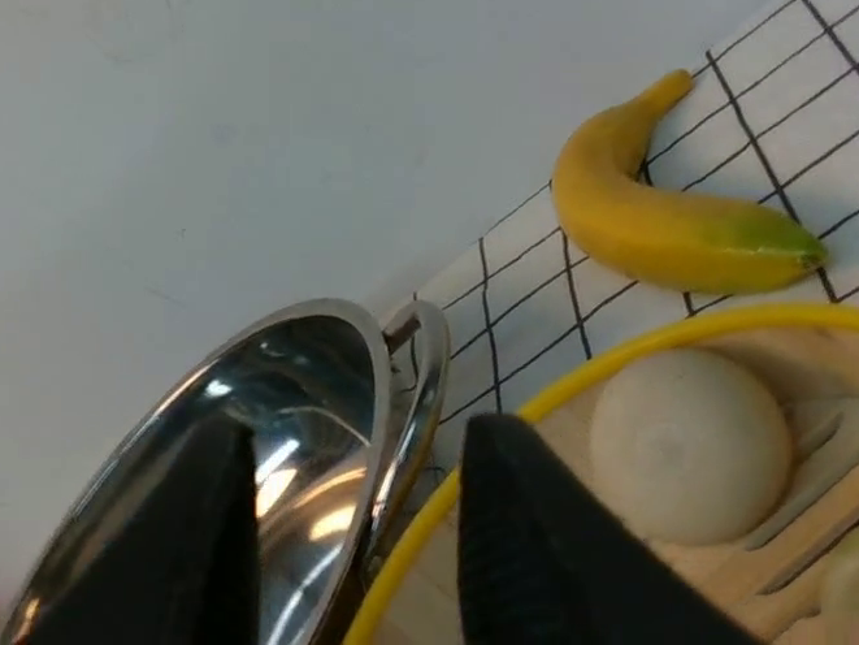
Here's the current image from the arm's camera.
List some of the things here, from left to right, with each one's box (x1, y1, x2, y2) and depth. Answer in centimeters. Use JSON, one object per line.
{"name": "yellow banana", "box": [552, 70, 827, 294], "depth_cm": 41.7}
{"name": "round beige food", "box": [590, 349, 793, 545], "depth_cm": 29.8}

